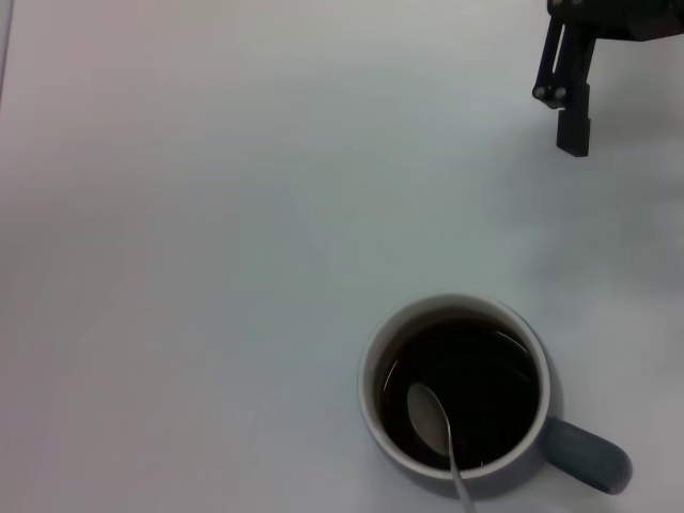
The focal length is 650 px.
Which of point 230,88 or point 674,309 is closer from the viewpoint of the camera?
point 674,309

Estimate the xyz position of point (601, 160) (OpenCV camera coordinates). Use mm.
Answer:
(153, -57, 376)

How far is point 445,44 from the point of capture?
433 millimetres

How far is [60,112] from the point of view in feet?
1.667

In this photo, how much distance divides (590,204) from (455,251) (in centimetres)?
7.9

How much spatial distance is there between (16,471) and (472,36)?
0.404 metres

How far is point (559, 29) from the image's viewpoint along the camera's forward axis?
0.284m

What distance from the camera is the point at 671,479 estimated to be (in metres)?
0.314

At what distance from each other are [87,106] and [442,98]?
0.272 m

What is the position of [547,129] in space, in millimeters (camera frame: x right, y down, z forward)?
(127, -78, 392)

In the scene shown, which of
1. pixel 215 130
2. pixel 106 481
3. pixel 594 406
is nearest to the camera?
pixel 594 406

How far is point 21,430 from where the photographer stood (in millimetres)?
424

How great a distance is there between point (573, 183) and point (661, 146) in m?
0.051

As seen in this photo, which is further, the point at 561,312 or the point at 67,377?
the point at 67,377

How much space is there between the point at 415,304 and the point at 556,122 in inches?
6.89

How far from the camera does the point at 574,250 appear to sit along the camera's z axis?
0.363 m

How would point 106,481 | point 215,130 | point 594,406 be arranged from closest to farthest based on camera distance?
point 594,406 → point 106,481 → point 215,130

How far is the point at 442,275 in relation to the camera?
1.244ft

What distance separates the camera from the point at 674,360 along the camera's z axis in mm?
330

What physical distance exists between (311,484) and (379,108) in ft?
0.781

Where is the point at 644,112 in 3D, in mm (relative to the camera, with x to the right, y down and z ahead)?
(179, -85, 379)

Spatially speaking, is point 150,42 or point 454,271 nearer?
point 454,271

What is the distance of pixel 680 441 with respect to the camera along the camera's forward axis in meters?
0.318
